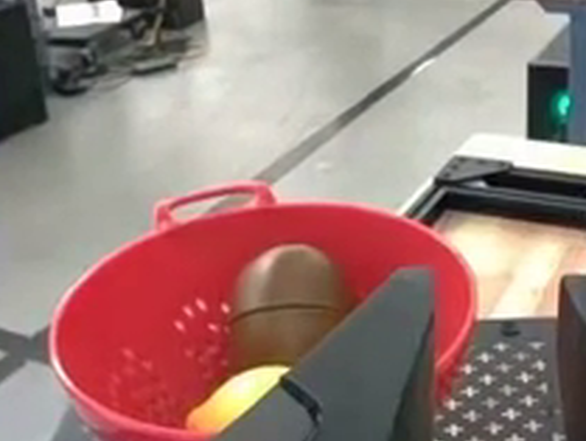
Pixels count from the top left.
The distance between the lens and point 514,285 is 72.6 centimeters.
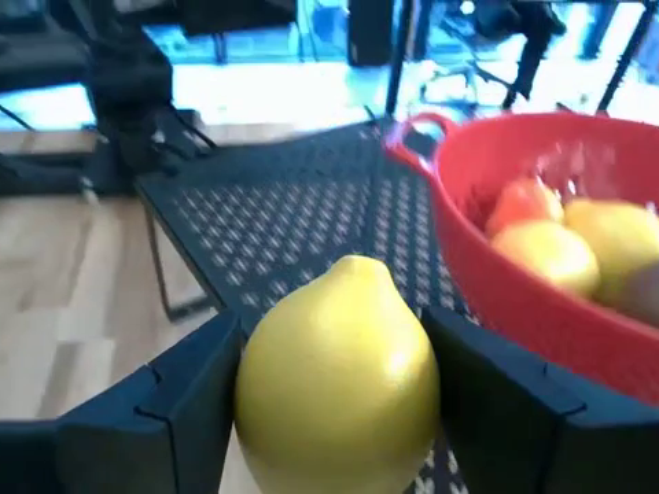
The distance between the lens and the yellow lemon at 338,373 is 7.9 centimeters.
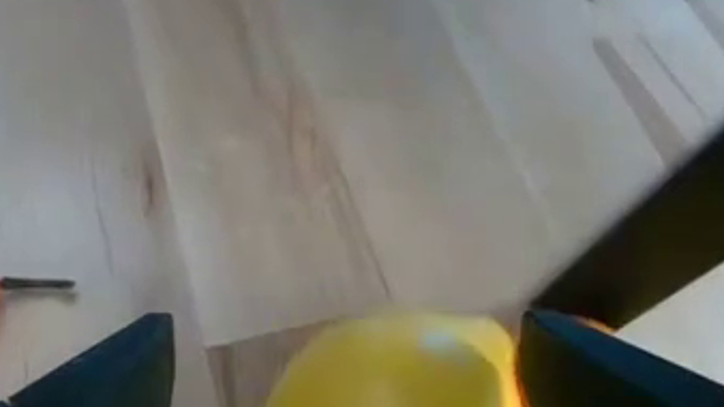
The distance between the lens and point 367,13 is 20.9 centimeters.
